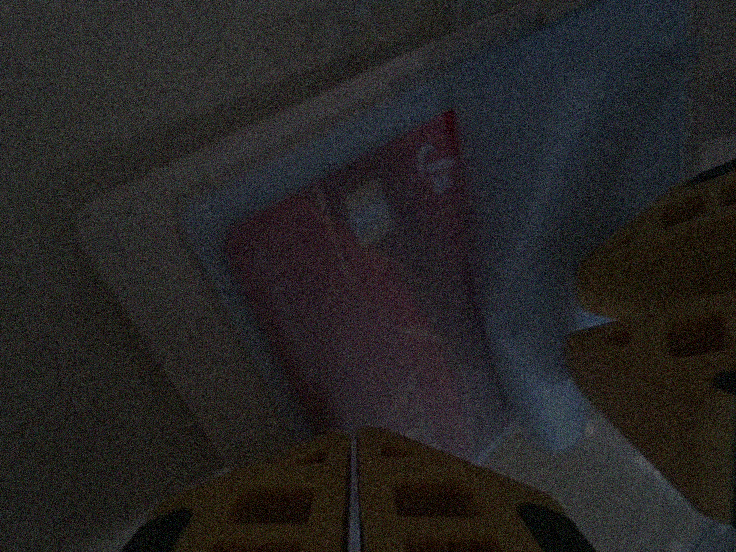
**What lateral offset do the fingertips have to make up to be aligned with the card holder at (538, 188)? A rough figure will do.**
Right 4 cm

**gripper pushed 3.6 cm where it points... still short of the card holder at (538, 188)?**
Nope

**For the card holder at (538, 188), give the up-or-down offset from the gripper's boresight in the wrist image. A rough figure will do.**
Up 4 cm

